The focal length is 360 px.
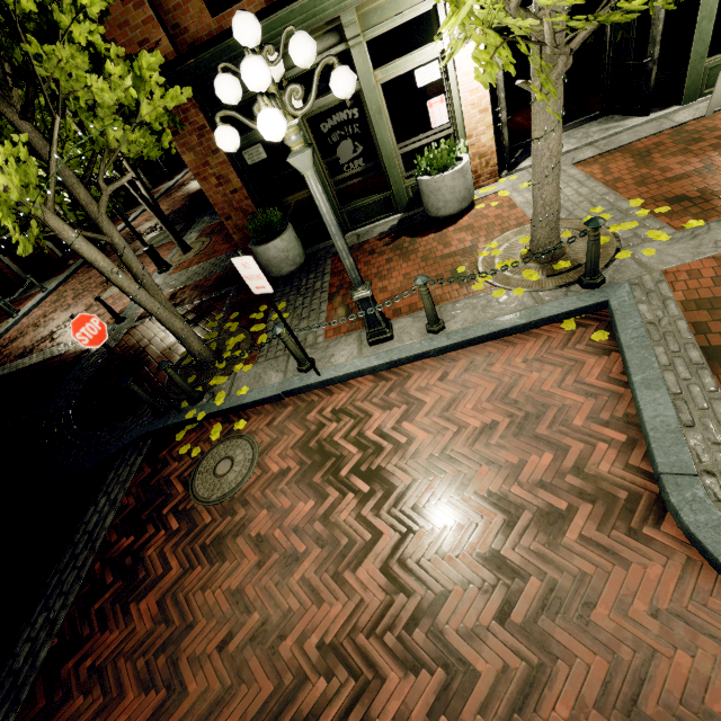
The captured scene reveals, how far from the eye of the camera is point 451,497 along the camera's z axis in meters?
3.47

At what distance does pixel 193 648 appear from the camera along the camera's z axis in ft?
11.0

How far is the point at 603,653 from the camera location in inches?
94.0

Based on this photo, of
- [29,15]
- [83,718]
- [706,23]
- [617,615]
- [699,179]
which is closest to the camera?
[617,615]

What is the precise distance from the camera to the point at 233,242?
11344mm

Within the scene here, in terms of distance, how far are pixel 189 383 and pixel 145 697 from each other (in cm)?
422

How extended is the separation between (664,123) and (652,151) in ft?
3.66

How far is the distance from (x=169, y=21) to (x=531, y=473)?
851 centimetres

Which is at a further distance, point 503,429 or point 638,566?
point 503,429

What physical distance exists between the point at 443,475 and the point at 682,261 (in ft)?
12.6

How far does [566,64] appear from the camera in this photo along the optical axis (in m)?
3.34

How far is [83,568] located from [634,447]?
628 centimetres

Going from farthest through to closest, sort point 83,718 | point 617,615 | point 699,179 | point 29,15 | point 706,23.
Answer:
point 706,23, point 699,179, point 29,15, point 83,718, point 617,615

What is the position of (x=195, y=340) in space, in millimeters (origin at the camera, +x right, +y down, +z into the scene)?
(-2856, -341, 6238)

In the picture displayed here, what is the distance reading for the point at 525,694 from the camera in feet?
7.84

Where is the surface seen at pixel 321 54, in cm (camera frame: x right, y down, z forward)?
(-67, -526, 620)

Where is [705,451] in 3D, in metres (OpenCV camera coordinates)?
(2.73, 0.72, 2.85)

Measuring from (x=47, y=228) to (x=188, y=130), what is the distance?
3807mm

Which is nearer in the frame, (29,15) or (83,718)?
(83,718)

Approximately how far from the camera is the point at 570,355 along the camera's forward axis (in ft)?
13.4

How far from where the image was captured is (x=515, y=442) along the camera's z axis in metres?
3.62

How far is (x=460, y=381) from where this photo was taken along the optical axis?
4.41 metres

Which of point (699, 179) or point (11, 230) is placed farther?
point (699, 179)
